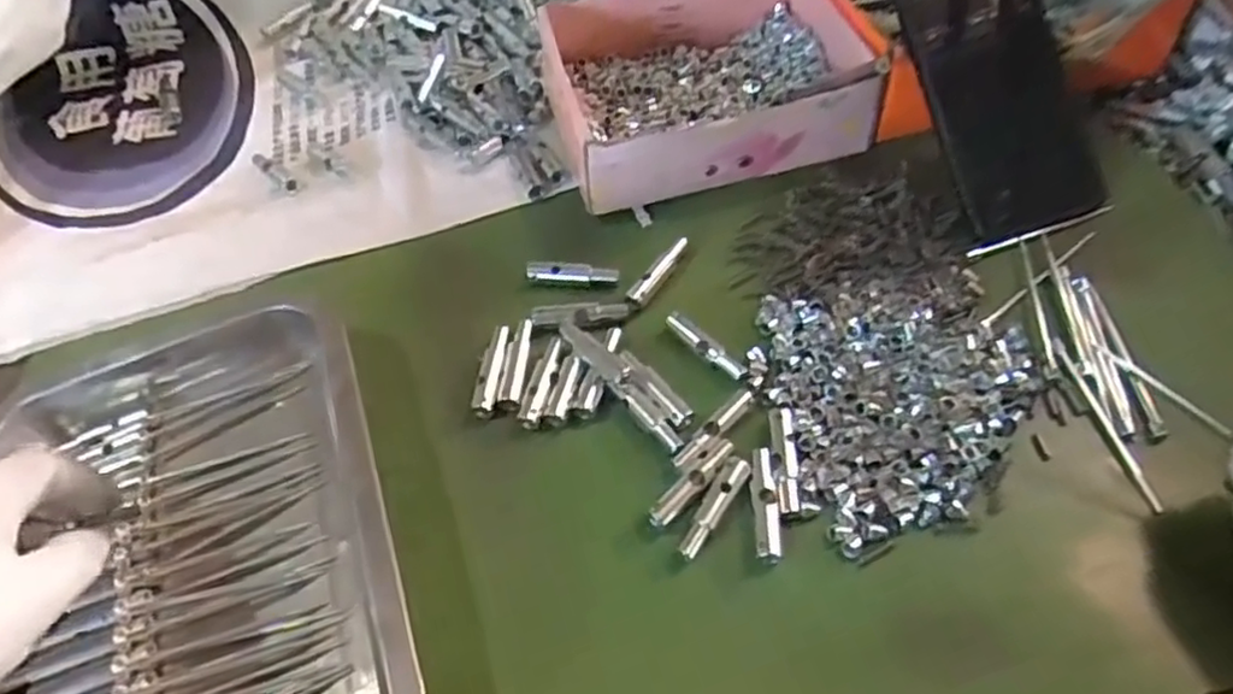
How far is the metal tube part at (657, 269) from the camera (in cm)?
42.9
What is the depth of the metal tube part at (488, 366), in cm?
40.4
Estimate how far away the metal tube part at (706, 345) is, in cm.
39.2
